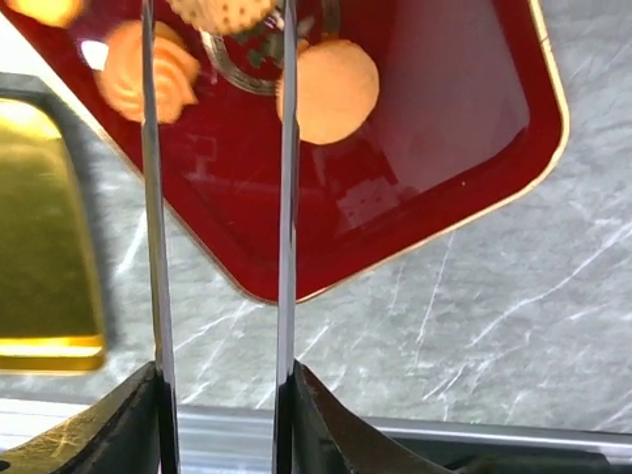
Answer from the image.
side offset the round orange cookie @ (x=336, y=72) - right 4.3 centimetres
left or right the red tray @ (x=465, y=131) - right
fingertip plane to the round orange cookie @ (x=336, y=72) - 13.0 centimetres
